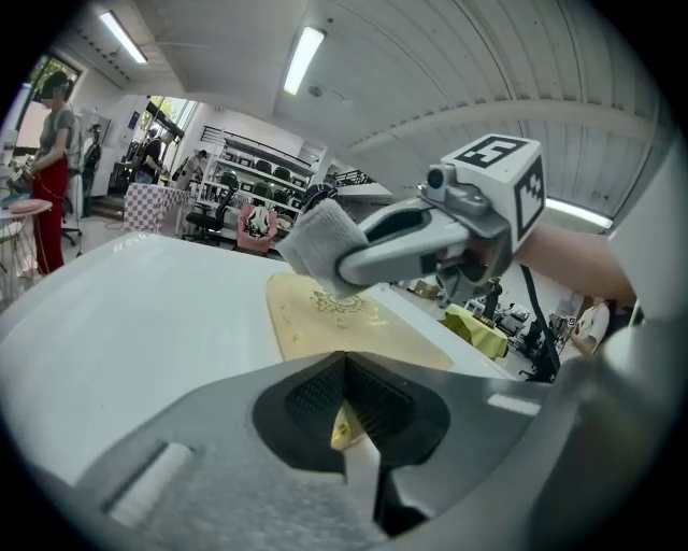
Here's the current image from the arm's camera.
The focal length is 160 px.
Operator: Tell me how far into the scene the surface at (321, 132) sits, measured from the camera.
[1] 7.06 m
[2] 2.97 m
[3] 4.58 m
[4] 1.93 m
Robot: [2]
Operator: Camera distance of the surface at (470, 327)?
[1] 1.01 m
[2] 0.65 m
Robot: [1]
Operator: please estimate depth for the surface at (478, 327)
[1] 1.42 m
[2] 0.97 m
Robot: [2]
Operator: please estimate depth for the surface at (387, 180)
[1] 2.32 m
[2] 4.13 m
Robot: [2]
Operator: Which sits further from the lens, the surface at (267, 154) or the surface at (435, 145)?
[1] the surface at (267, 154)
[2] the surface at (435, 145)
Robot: [1]
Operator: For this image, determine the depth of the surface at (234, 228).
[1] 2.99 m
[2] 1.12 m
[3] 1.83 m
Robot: [1]
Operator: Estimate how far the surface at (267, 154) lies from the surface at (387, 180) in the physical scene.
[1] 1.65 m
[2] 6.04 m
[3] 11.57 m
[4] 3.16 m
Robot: [4]
